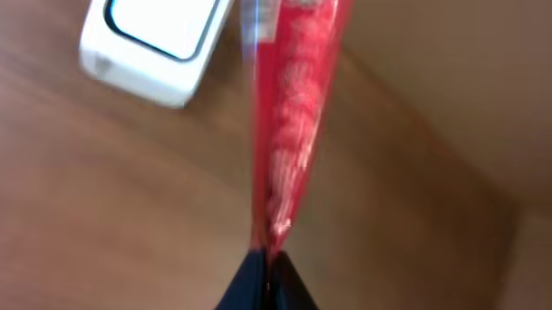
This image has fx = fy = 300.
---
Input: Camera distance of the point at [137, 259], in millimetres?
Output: 270 mm
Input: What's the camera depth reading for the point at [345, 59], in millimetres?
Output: 404 mm
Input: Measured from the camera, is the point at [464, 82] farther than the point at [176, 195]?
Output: Yes
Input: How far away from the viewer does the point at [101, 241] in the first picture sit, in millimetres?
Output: 255 mm
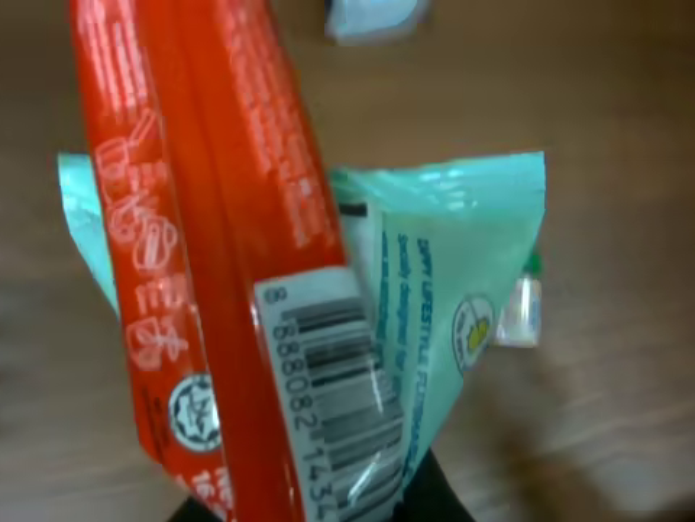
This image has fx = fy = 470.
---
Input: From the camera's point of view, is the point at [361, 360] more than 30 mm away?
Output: Yes
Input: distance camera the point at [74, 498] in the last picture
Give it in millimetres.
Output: 325 mm
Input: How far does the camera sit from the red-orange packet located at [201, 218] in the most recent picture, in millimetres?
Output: 62 mm
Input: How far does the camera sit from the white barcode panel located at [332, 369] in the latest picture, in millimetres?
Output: 59 mm
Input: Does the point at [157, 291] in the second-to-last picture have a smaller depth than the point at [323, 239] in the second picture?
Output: No
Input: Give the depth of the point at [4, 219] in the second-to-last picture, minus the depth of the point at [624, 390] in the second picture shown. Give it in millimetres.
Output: -288 mm
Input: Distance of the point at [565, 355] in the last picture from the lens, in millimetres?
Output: 488 mm
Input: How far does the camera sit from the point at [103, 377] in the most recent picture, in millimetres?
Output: 341 mm
